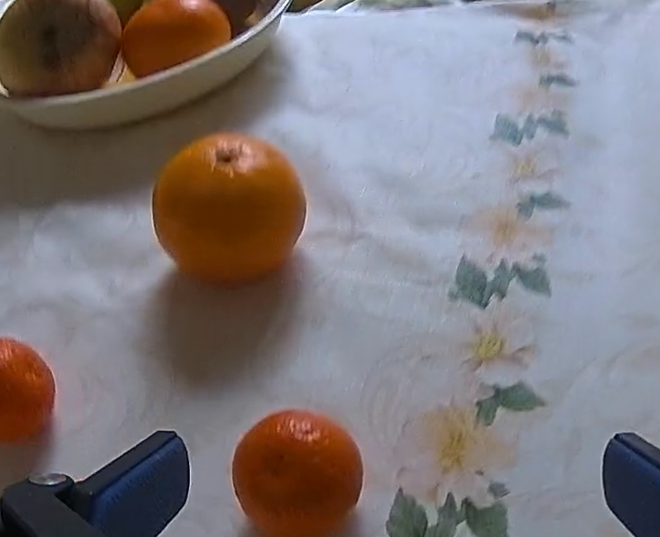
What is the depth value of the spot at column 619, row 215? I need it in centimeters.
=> I'd estimate 25.1 centimeters.
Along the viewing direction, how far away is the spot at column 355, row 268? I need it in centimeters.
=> Maybe 25.2 centimeters.
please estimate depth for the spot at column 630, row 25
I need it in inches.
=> Roughly 13.7 inches.
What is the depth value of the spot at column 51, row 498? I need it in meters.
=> The spot at column 51, row 498 sits about 0.084 meters away.
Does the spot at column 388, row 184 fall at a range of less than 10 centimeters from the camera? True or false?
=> false
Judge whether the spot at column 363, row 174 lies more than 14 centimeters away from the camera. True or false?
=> true
